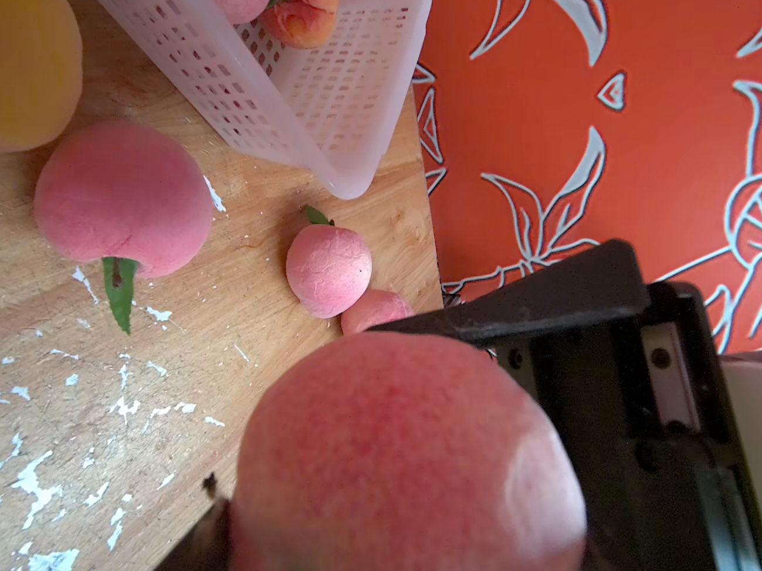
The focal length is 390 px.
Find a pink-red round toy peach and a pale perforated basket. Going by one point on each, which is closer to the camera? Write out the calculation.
Pink-red round toy peach: at (408, 501), depth ≈ 6.5 cm
Pale perforated basket: at (240, 71), depth ≈ 18.3 cm
Depths: 6.5 < 18.3
Closer: pink-red round toy peach
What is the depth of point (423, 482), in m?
0.07
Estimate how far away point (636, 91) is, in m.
0.52
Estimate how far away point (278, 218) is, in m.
0.35
